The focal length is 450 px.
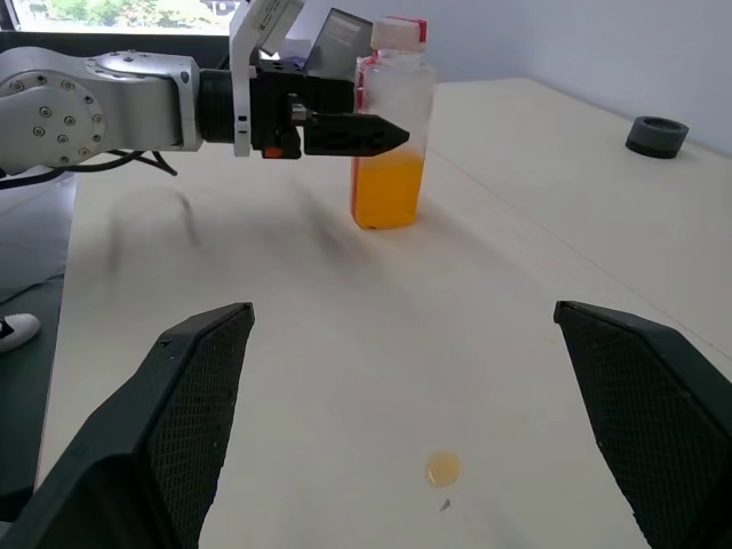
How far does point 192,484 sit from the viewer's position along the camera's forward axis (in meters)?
0.069

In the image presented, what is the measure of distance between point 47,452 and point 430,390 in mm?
196

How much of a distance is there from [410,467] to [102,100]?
269 mm

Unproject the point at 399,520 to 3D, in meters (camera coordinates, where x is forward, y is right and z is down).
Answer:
(0.197, 0.016, 0.109)

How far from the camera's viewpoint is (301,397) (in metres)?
0.248

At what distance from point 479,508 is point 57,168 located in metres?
0.305

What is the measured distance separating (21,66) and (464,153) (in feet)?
1.414

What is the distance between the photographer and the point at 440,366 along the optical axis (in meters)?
0.271

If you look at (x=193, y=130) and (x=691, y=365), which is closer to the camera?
(x=691, y=365)

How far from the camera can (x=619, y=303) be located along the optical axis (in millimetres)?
326

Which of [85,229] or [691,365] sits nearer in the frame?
[691,365]

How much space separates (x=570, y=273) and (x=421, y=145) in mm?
154

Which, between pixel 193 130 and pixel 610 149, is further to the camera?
pixel 610 149

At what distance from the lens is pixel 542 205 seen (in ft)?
1.459

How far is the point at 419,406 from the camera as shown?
0.809ft

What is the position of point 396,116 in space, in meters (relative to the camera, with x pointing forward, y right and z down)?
(0.319, 0.024, -0.112)

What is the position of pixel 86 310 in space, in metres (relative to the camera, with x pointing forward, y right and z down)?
(0.294, -0.182, 0.024)

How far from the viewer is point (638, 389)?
74 millimetres

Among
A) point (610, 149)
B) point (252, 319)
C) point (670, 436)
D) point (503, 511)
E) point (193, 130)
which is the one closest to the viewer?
point (670, 436)

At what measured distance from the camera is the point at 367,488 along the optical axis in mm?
208

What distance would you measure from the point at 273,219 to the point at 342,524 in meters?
0.267

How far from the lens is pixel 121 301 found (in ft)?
0.993

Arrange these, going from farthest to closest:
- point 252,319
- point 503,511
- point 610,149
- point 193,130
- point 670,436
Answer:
point 610,149 > point 193,130 > point 503,511 > point 252,319 > point 670,436
